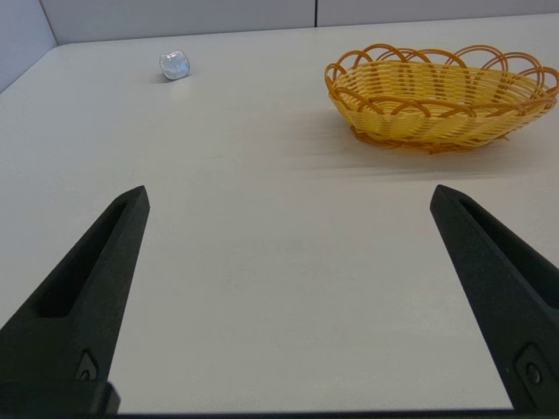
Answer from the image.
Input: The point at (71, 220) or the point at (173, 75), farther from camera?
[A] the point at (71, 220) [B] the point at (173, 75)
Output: B
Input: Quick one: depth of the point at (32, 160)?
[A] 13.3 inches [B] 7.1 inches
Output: A
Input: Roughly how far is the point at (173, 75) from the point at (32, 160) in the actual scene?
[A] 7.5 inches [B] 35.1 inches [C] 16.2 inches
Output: A
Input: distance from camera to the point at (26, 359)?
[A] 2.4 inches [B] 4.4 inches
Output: A
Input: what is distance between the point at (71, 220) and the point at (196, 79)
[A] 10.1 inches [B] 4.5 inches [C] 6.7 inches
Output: A
